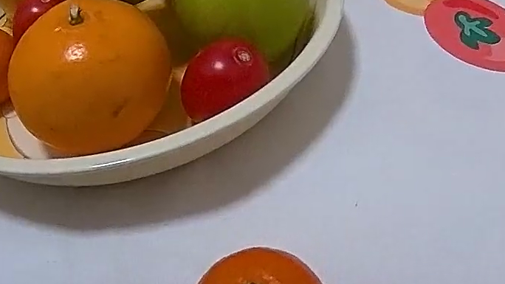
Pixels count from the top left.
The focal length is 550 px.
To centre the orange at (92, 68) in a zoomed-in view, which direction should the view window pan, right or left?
left
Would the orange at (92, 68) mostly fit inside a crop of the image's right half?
no
